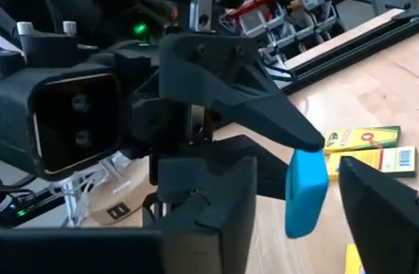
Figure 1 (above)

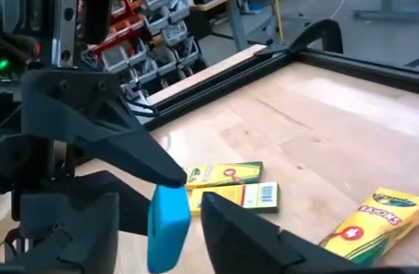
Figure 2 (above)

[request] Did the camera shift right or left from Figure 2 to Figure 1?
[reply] Left
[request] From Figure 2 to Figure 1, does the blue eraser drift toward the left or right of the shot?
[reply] Right
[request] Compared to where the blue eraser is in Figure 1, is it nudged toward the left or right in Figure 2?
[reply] Left
